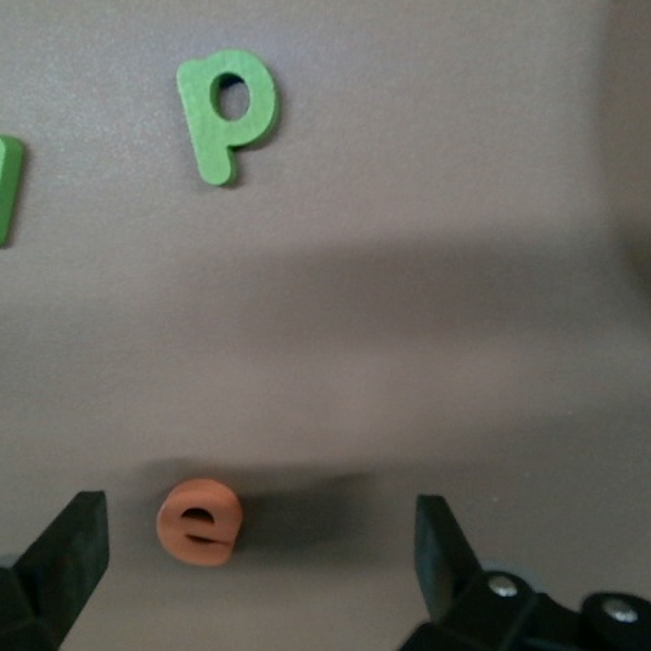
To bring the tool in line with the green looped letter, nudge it left.
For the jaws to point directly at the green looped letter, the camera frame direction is up.
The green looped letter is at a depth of 14.5 cm.
